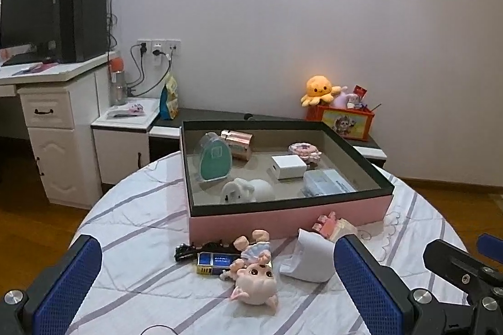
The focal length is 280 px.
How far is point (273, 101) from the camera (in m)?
1.529
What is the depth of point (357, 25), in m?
1.267
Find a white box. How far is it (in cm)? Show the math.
Location: (286, 167)
Endpoints: (271, 168), (306, 165)
Size in pixels = √((306 − 271)² + (168 − 165)²) = 35 px
Real size ≈ 5.7 cm
Distance = focal length × real size ÷ size in pixels = 280 × 5.7 ÷ 35 = 45.6 cm
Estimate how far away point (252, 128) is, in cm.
50.8
